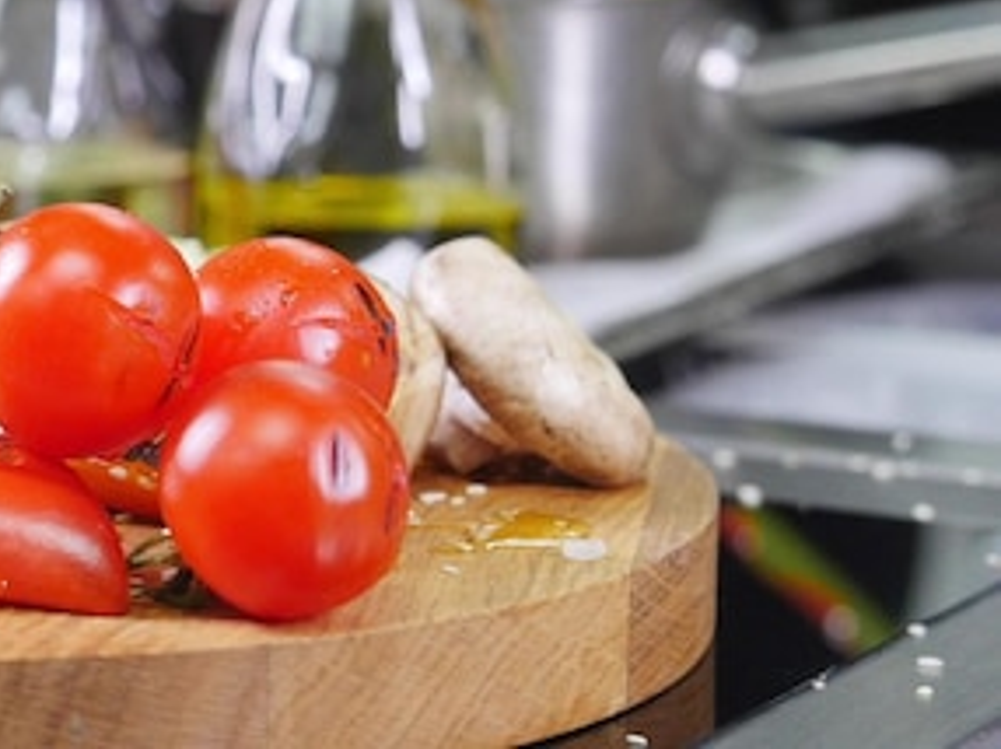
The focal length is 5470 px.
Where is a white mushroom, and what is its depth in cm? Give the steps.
Position in the image: (533, 365)
Edges: (428, 253), (638, 481)
Apparent span = sqrt((638 - 428)^2 + (481 - 253)^2) = 310 px
Real span: about 6.1 cm
Depth = focal length * real span / apparent span = 5470 * 6.1 / 310 = 107.6 cm
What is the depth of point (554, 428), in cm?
107.6
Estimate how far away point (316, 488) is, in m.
0.974
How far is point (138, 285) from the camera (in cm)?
99.5
